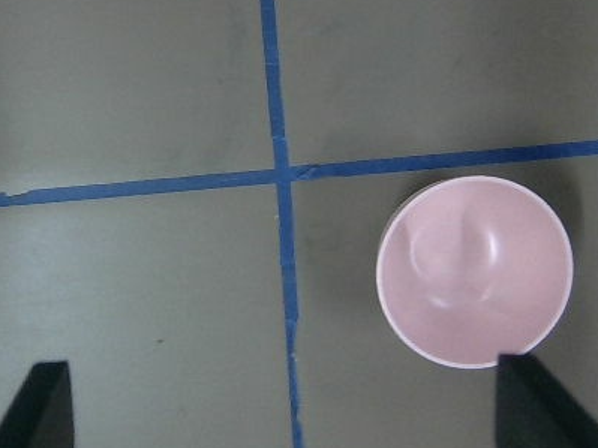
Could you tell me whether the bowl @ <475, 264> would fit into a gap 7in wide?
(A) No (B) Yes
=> B
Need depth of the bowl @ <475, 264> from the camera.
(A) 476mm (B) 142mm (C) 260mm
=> A
